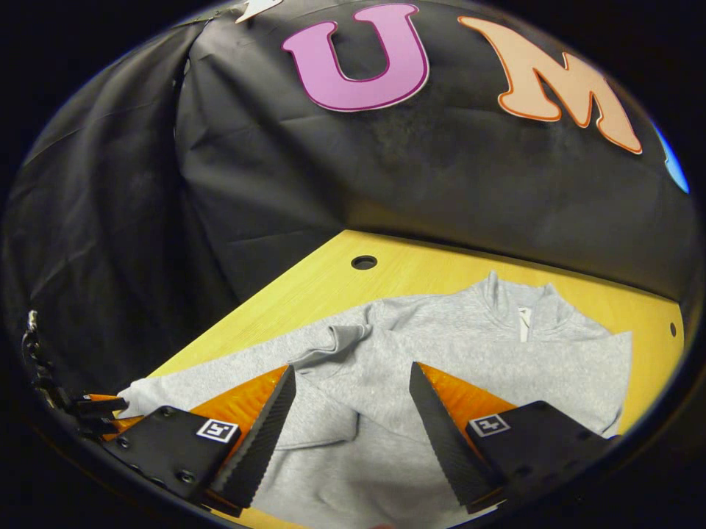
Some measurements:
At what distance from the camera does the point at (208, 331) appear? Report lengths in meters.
0.346 meters

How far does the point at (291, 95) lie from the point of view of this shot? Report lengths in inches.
15.1 inches

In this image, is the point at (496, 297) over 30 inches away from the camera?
No

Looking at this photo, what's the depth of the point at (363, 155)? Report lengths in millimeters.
460 millimeters

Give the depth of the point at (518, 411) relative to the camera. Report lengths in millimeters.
62 millimeters

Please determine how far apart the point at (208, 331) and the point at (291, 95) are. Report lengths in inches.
22.7 inches

